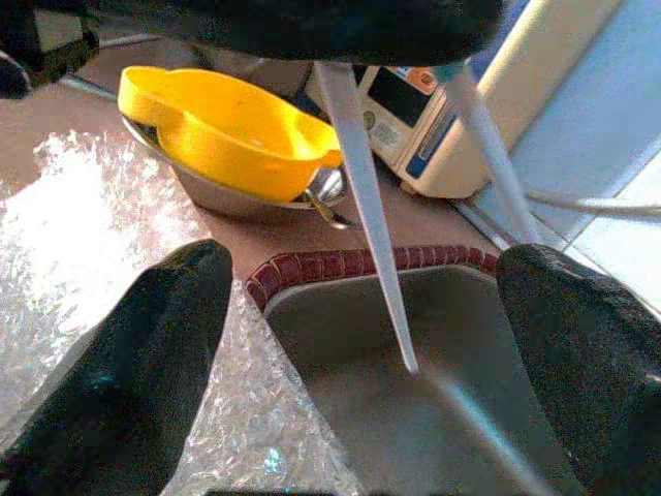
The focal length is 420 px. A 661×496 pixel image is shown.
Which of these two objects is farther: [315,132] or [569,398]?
[315,132]

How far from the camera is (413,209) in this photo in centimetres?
42.4

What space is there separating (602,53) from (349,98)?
18.69 inches

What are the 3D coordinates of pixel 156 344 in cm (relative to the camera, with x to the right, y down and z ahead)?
(-2.6, 1.6, 6.3)

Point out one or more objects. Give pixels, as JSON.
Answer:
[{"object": "white sticks", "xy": [368, 217]}]

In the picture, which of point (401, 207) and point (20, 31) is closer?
point (20, 31)

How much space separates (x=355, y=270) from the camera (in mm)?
301

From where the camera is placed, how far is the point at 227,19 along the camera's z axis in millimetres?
64

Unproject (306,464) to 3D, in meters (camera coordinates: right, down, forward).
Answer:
(-0.005, 0.058, 0.107)

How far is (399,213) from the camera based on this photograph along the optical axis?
40.0 centimetres

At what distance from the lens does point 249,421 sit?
0.111m

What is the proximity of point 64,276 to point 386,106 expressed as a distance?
0.353m

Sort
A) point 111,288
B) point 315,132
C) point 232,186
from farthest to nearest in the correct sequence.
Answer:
point 315,132 > point 232,186 > point 111,288

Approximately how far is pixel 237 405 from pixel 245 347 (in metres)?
0.019

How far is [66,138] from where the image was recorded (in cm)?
17.3

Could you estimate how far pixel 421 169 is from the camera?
396 millimetres

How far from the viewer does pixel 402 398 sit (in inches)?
16.47

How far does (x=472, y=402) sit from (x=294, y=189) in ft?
1.030
